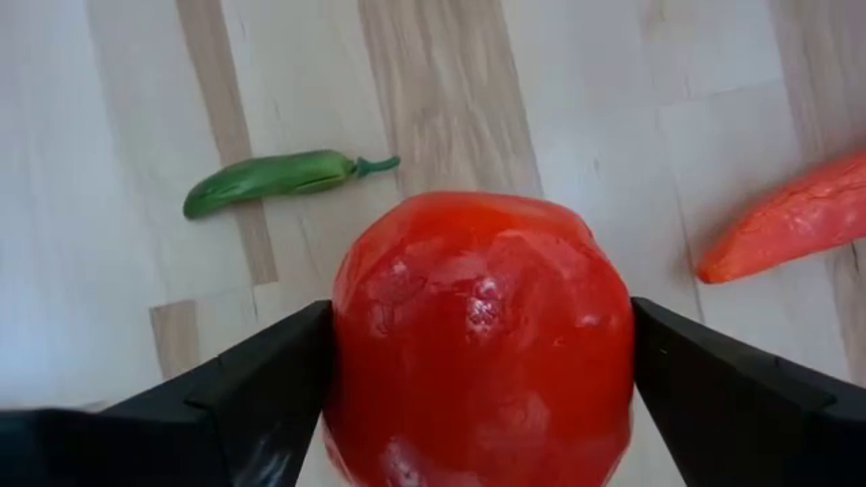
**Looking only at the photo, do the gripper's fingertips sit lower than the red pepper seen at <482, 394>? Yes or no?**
no

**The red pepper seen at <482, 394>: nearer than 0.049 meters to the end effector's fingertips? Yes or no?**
yes

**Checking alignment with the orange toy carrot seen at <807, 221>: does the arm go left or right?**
right

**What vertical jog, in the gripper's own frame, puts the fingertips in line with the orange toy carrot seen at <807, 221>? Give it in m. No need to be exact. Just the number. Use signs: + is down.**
-0.02

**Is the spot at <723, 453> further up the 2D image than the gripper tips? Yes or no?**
no

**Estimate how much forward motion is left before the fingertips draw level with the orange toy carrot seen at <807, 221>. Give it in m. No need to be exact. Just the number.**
0.02

